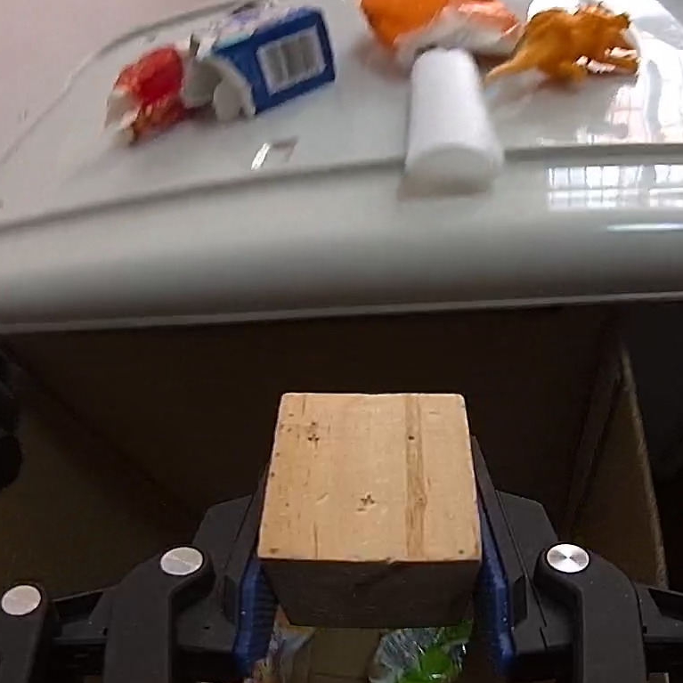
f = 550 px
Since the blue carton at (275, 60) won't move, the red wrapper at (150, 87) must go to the right in the image to meet it.
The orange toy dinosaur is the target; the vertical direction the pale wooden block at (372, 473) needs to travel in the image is up.
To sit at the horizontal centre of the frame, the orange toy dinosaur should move left.
